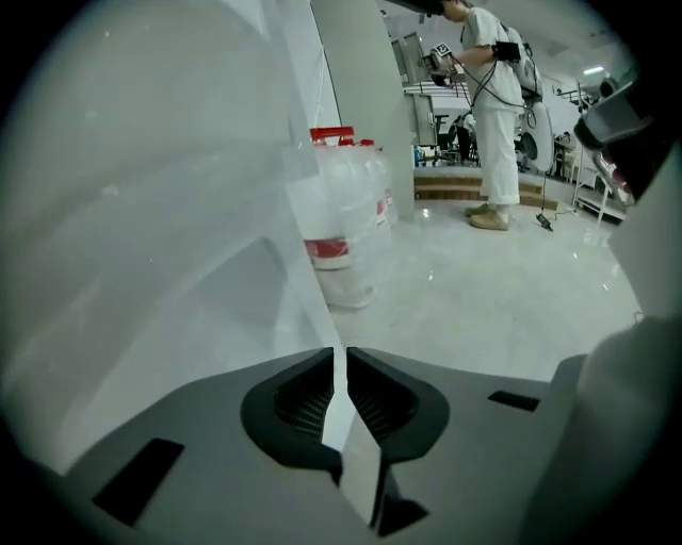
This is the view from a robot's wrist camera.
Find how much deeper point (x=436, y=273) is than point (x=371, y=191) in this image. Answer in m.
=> About 0.160 m further away.
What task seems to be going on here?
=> Handling or testing hand-held gripper equipment
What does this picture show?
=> A fisheye view past a gripper's dark jaws shows a bright room with a glossy pale floor, white containers with red tops by a wall, and a person in light clothes standing with equipment.
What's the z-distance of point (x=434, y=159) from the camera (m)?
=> I'd estimate 2.501 m.
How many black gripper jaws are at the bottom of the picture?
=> There are two black gripper jaws.
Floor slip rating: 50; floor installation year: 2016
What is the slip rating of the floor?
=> The floor's slip rating is 50.
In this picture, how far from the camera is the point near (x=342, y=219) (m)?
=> It's roughly 0.381 m from the lens.
